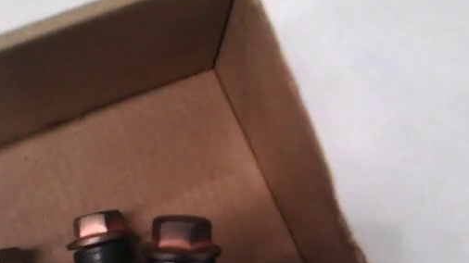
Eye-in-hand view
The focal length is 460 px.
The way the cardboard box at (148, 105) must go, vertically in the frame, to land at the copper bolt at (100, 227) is down.
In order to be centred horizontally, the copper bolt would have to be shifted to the right.
